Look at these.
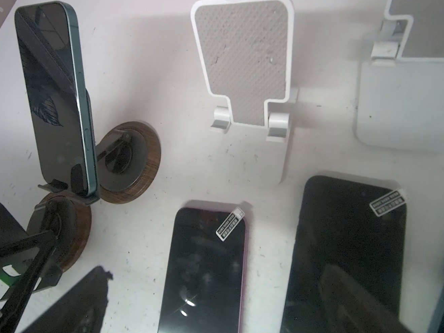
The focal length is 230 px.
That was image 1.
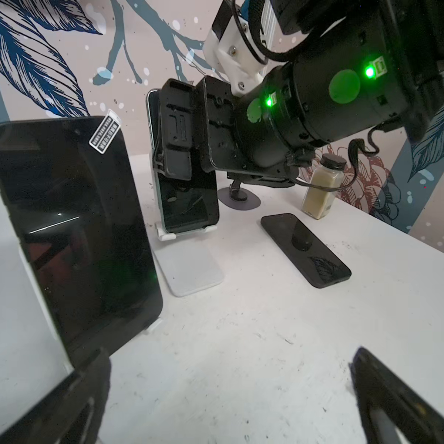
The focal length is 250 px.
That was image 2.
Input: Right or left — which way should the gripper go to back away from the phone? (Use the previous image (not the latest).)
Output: right
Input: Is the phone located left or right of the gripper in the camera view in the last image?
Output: right
